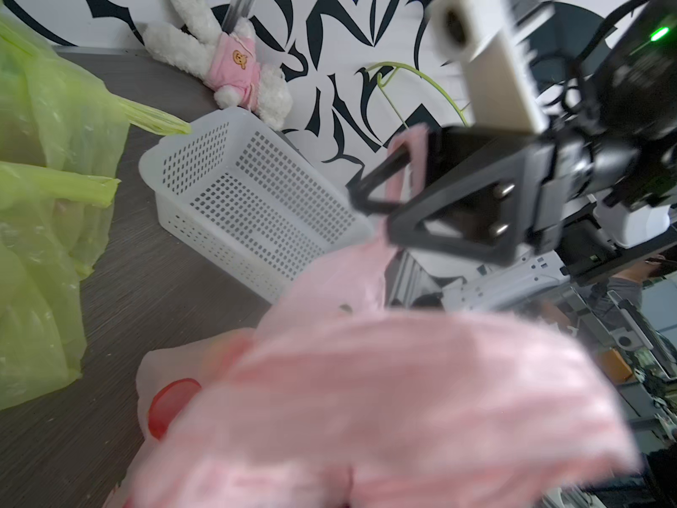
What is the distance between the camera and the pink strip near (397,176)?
I'd estimate 0.210 metres.

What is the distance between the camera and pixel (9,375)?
I'd estimate 0.224 metres.

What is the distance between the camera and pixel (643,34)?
I'd estimate 0.141 metres.

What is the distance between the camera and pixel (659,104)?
I'd estimate 0.151 metres.

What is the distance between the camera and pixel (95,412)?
I'd estimate 0.283 metres.

